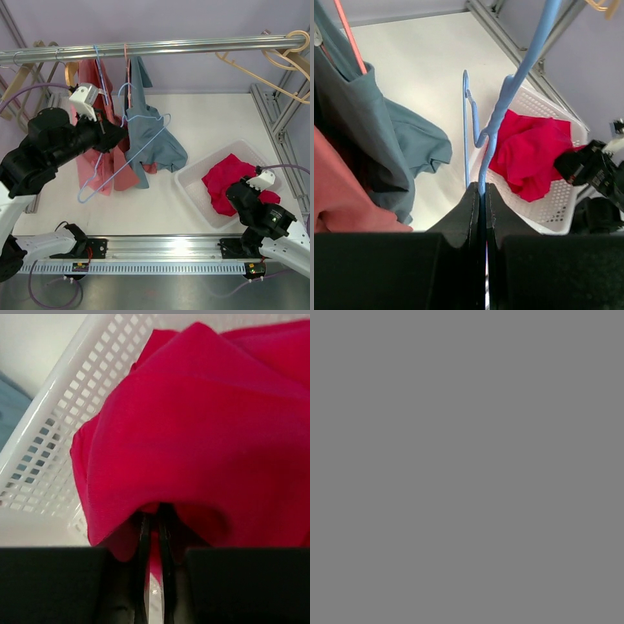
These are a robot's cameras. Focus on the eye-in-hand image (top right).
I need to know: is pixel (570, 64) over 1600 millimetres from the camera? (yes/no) No.
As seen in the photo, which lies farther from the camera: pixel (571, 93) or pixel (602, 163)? Pixel (571, 93).
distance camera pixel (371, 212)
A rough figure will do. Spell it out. Two hundred forty-five millimetres.
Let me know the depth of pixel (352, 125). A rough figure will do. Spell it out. Three hundred sixteen millimetres.
